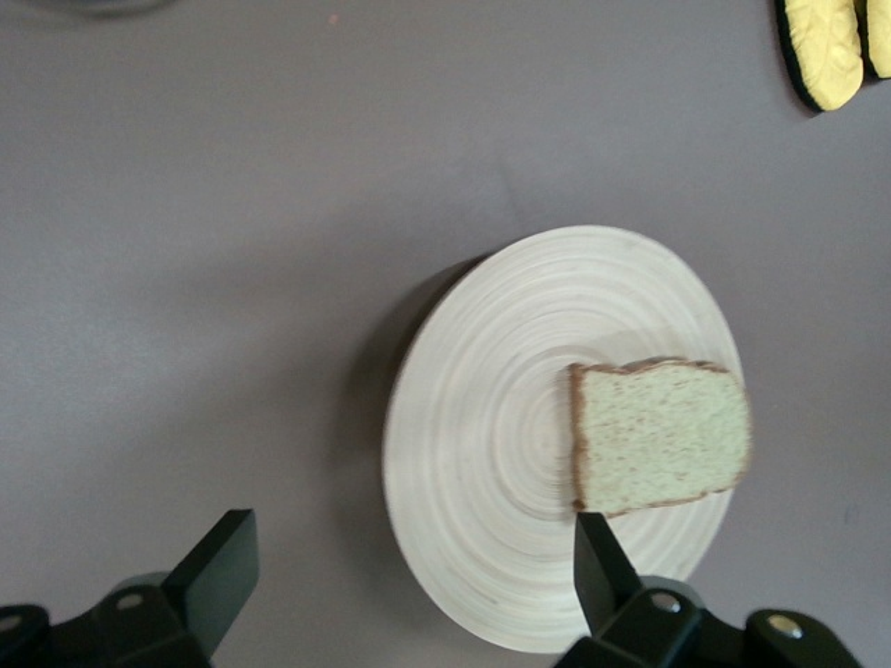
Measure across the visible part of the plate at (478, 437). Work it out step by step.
Physical size ≈ 28.8 cm
Edge pixels: (431, 598), (651, 240)
Size in pixels = √((651 - 431)² + (598 - 240)²) = 420 px
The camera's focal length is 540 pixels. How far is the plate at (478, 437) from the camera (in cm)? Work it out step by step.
Depth = focal length × physical size / size in pixels = 540 × 28.8 / 420 = 37.0 cm
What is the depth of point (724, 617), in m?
0.511
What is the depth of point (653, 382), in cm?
40.2
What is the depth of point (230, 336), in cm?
32.2
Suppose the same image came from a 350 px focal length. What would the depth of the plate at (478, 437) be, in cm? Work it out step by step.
Depth = focal length × physical size / size in pixels = 350 × 28.8 / 420 = 24.0 cm
